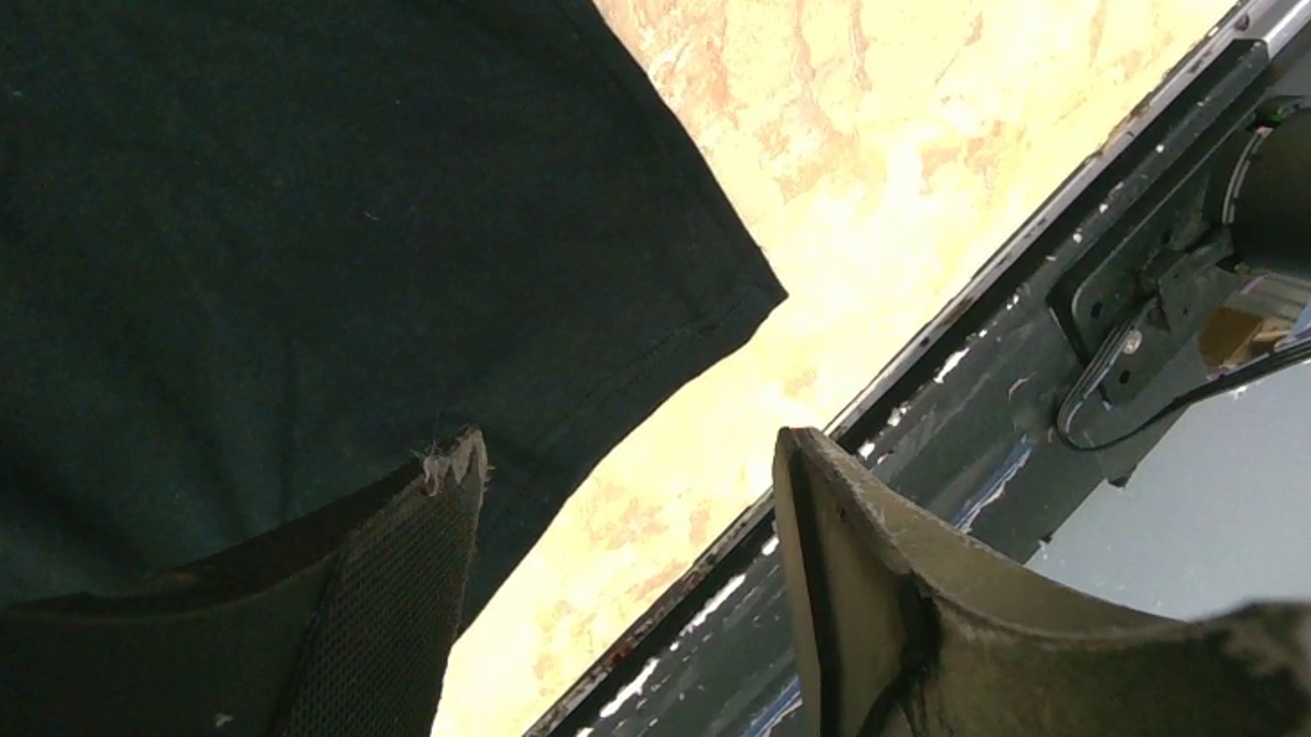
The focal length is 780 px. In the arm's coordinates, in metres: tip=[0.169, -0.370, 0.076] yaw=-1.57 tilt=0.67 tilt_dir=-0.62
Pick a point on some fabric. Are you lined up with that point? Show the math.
Fabric: at (328, 223)
Where the gripper would land, going straight down: (551, 340)
Offset right in the image ≈ -0.050 m
Offset up in the image ≈ 0.035 m
Image right, in the arm's axes = (cos(yaw), sin(yaw)) = (cos(-1.57), sin(-1.57)) = (0.001, -1.000)
Image up, in the arm's axes = (-sin(yaw), cos(yaw)) = (1.000, 0.001)
Move = offset right × image right + offset up × image up = -0.050 × (0.001, -1.000) + 0.035 × (1.000, 0.001) = (0.035, 0.050) m
New position = tip + move = (0.169, -0.370) + (0.035, 0.050) = (0.204, -0.320) m
Length of the move = √(0.035² + 0.050²) = 0.061 m
Lined up (within 0.02 m)? 0.061 ≥ 0.02, so no
